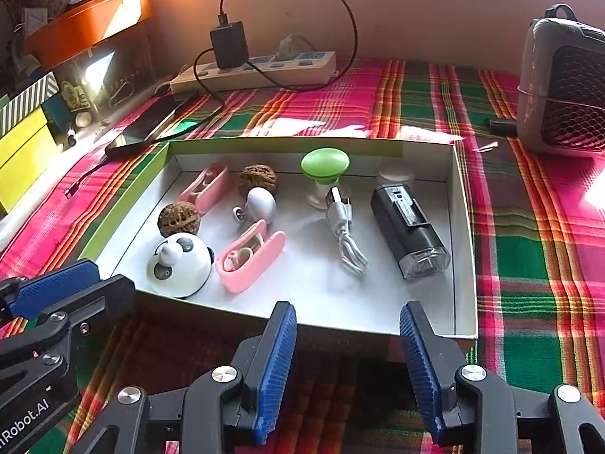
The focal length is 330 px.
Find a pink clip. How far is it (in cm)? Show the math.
Pixel: (248, 257)
Edge pixels: (236, 241), (264, 270)
Apparent size = sqrt((264 - 236)^2 + (270 - 241)^2) = 40 px
Actual size ≈ 2.5 cm
Distance = focal length * actual size / apparent size = 330 * 2.5 / 40 = 20.6 cm
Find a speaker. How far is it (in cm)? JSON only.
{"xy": [573, 65], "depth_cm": 20.0}
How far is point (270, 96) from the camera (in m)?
0.39
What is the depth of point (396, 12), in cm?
41.6
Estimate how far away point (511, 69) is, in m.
0.43
